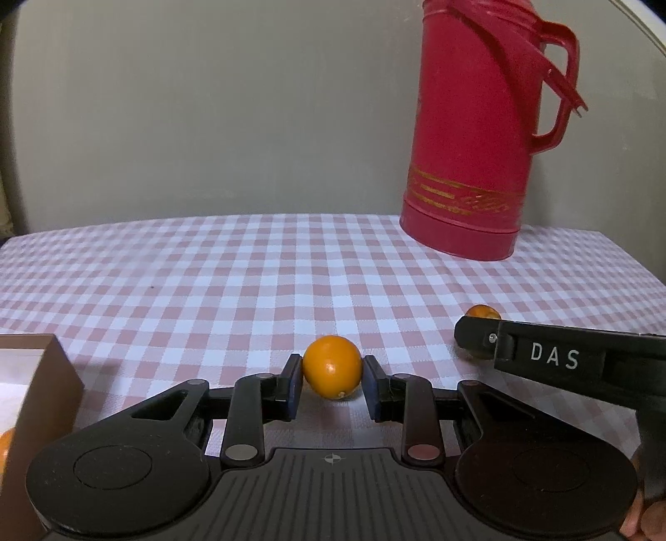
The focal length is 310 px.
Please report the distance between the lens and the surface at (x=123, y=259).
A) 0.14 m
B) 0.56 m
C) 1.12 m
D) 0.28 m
D)
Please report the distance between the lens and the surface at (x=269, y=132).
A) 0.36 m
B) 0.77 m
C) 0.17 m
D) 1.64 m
A)
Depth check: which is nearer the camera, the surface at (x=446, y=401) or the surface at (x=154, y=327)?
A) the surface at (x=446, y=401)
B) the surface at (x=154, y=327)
A)
